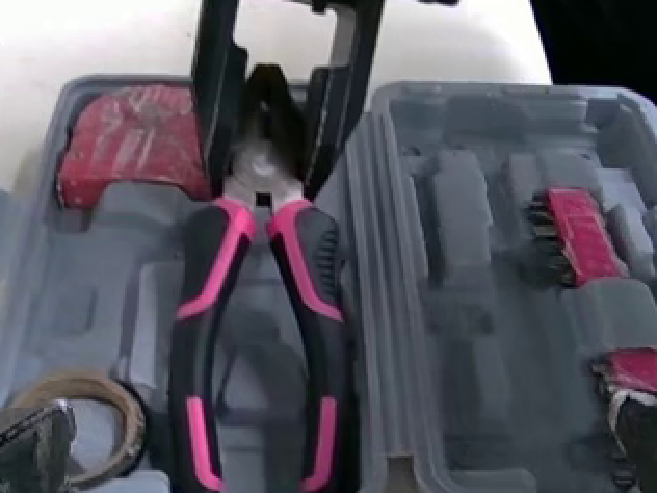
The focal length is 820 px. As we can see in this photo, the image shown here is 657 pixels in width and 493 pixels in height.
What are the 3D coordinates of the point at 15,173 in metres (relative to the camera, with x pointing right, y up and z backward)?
(-0.131, 0.030, -0.343)

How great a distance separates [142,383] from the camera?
0.812 ft

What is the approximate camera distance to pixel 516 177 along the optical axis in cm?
32.5

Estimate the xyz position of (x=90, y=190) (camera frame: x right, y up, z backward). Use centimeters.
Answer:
(-8.7, 2.0, -30.1)

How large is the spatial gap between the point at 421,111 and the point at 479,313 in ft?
0.35

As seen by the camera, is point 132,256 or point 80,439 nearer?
point 80,439

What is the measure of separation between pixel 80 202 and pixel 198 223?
0.06 meters

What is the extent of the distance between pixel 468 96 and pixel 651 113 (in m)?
0.07

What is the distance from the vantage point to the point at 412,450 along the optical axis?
229 millimetres

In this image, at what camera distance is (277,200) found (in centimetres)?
27.8

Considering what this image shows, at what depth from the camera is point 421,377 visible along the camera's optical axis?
0.25 metres

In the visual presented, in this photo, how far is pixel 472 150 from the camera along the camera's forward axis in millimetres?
344

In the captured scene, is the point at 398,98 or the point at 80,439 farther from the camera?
the point at 398,98

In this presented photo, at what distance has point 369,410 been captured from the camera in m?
0.24

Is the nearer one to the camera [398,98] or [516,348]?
[516,348]

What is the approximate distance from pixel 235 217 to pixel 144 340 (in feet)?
0.16

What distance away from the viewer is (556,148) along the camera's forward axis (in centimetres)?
35.3
